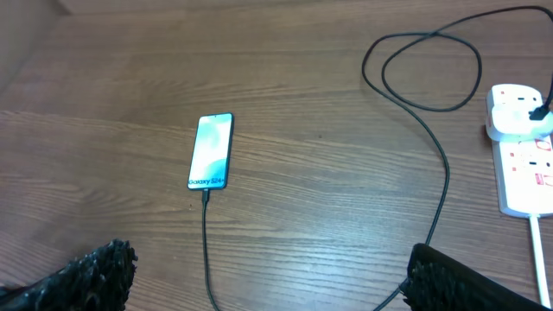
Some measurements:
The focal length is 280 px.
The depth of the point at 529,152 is 383 millimetres.
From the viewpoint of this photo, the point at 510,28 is 507 millimetres away.
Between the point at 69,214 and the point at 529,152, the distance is 799 millimetres.
